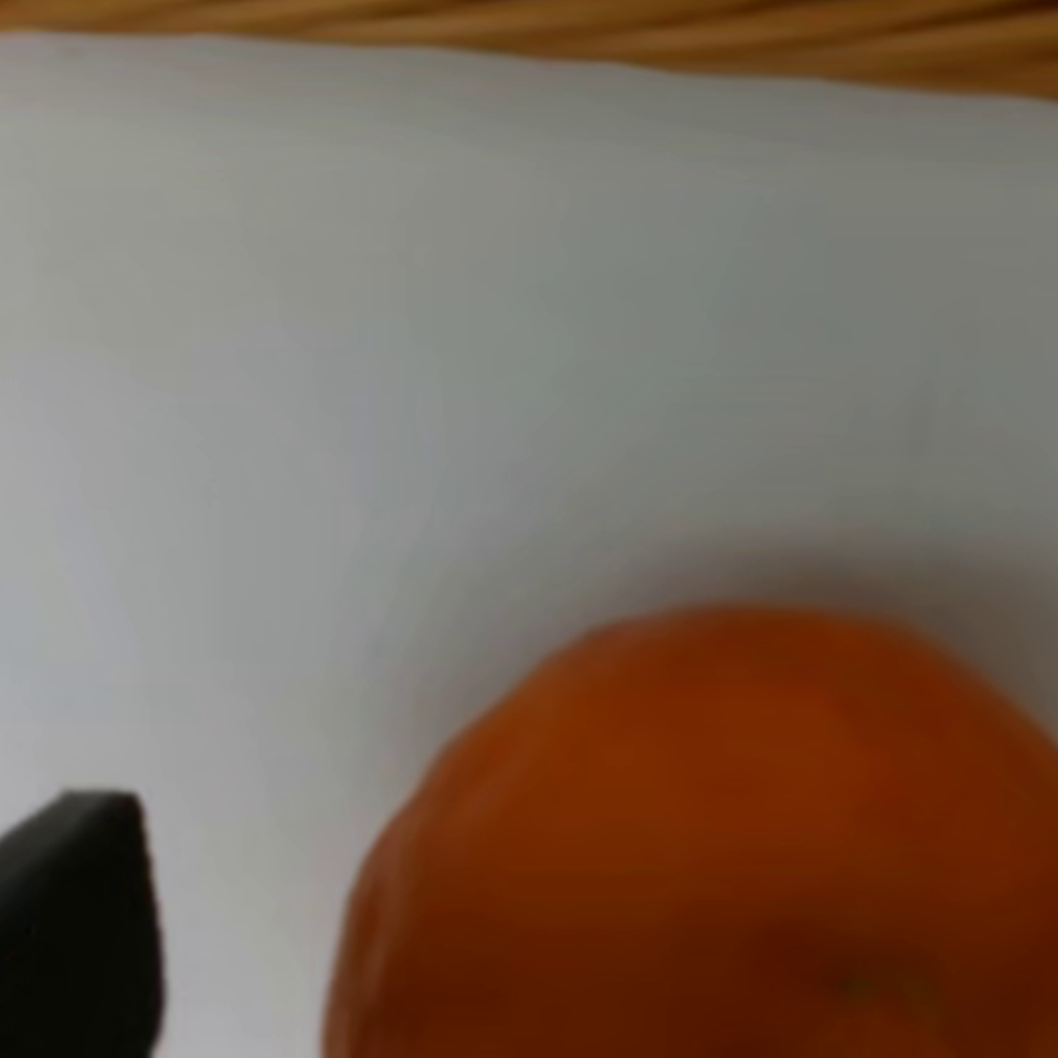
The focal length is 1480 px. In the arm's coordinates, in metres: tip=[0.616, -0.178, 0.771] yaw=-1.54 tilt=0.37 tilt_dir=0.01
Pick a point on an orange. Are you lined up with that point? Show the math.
Orange: pixel (741, 861)
Spot straight below the gripper: (720, 857)
Offset right in the image ≈ 0.001 m
Offset up in the image ≈ 0.000 m
Image right, in the arm's axes = (cos(yaw), sin(yaw)) = (cos(-1.54), sin(-1.54)) = (0.031, -1.000)
Image up, in the arm's axes = (-sin(yaw), cos(yaw)) = (1.000, 0.031)
Move = offset right × image right + offset up × image up = 0.001 × (0.031, -1.000) + 0.000 × (1.000, 0.031) = (0.000, -0.001) m
Target = tip + move = (0.616, -0.178) + (0.000, -0.001) = (0.616, -0.179) m
Length of the move = √(0.000² + (-0.001)²) = 0.001 m
Lined up (within 0.02 m)? 0.001 < 0.02, so yes
